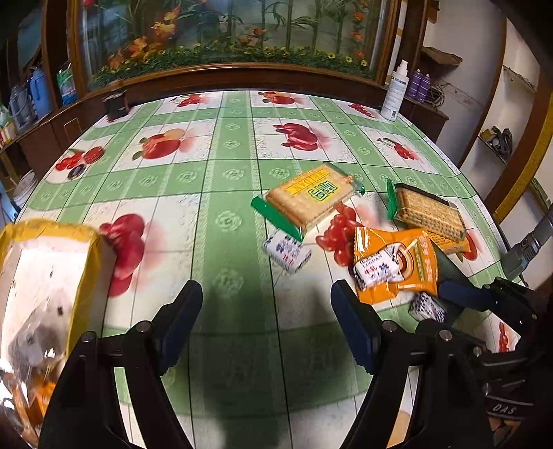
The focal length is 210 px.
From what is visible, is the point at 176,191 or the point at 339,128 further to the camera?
the point at 339,128

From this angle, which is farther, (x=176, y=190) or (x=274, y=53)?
(x=274, y=53)

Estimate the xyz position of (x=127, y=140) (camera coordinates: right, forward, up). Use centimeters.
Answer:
(-23.2, 28.1, 14.5)

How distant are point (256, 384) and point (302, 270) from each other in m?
0.092

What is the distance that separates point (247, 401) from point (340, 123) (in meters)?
0.425

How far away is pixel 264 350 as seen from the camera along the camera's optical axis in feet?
0.400

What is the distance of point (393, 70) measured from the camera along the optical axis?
3.265 feet

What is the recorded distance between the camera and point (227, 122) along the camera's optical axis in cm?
31.8

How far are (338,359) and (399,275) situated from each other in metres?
0.080

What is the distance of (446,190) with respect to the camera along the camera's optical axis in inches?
10.40

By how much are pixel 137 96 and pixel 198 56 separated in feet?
1.287

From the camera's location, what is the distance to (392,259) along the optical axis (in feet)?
0.454

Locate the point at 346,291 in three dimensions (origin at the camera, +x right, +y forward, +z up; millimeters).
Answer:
(41, 100, -33)

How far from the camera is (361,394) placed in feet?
0.328

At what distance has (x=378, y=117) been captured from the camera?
0.433 metres

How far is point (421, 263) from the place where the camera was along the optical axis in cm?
14.1

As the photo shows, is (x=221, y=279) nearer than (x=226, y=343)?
No

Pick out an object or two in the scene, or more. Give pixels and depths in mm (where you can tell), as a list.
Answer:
- white spray bottle (394, 92): 374 mm
- yellow tray (83, 263)
